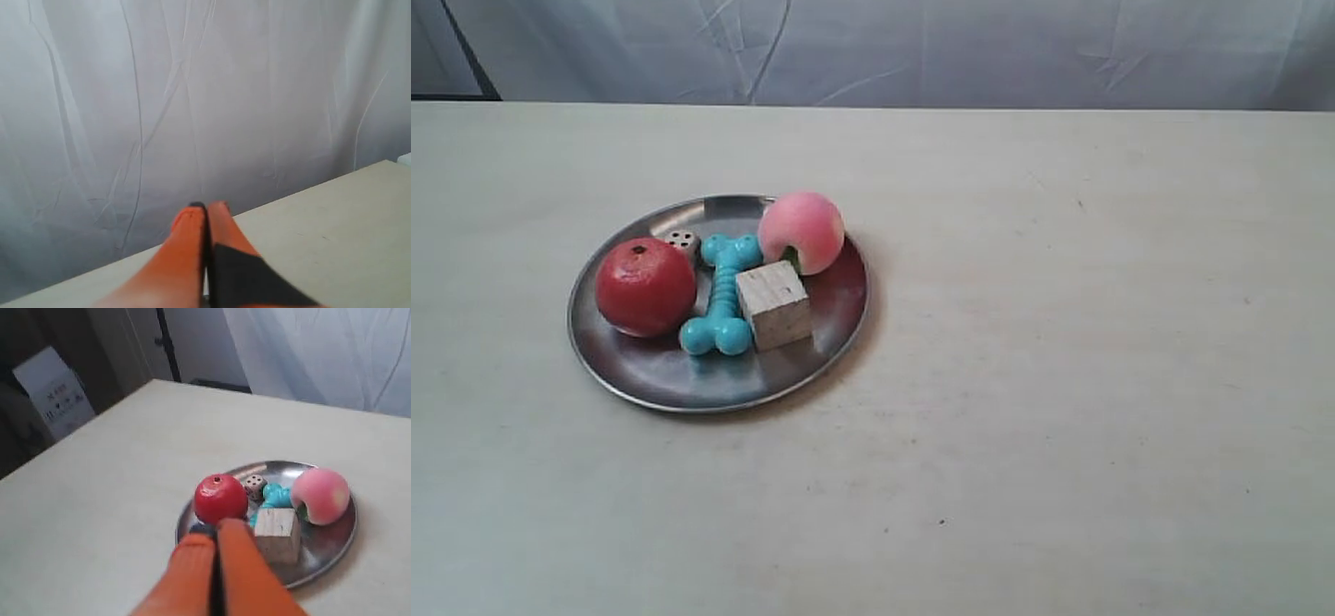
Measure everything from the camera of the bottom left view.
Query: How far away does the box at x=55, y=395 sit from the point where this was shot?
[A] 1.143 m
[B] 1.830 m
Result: B
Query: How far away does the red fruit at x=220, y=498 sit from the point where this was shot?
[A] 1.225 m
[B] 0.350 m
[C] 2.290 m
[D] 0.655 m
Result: D
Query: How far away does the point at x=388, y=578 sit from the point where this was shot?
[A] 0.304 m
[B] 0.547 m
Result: B
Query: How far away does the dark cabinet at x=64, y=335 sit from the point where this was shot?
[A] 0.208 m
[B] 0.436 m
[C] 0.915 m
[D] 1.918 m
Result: D
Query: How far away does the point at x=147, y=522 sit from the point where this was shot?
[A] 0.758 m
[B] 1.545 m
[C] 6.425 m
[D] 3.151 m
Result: A
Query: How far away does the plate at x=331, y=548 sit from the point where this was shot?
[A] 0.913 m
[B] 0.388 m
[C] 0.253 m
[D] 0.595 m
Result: D
